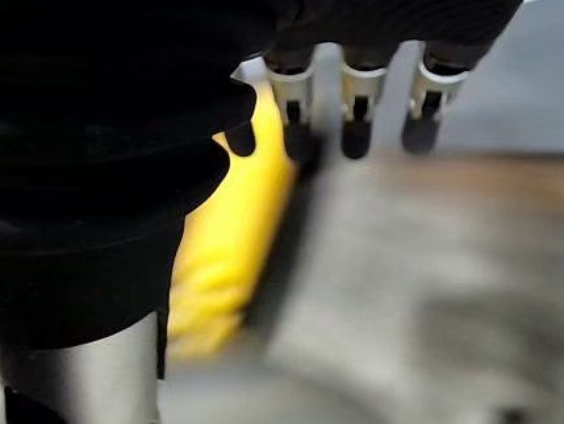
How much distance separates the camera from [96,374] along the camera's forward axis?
0.08 meters

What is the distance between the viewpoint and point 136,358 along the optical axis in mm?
83

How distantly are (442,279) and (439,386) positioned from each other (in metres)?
0.16

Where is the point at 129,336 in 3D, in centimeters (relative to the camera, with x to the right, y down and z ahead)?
(-3.0, 2.4, 8.0)

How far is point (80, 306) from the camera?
7.0 cm

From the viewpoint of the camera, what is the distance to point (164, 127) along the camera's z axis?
0.166ft

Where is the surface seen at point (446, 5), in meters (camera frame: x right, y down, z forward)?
(0.028, -0.035, 0.065)

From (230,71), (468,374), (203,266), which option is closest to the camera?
(230,71)

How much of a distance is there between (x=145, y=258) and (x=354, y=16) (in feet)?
0.19

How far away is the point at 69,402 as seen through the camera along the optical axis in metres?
0.08

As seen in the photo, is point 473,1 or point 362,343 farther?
point 362,343

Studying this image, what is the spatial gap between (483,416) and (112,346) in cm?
59.6

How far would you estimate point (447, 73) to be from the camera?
0.375 feet

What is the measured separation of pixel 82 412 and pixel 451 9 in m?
0.10

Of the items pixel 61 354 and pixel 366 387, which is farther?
pixel 366 387

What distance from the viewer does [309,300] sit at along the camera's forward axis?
839 mm

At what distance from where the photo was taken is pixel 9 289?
0.218 feet

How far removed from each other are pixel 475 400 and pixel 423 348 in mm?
101

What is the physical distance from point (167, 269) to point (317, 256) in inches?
31.43

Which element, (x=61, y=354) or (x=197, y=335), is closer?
(x=61, y=354)

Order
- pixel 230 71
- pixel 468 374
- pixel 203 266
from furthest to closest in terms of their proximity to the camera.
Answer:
pixel 203 266, pixel 468 374, pixel 230 71

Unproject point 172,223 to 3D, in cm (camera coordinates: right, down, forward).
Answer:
(-1.7, 0.2, 6.2)

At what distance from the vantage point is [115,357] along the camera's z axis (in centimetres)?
8.0
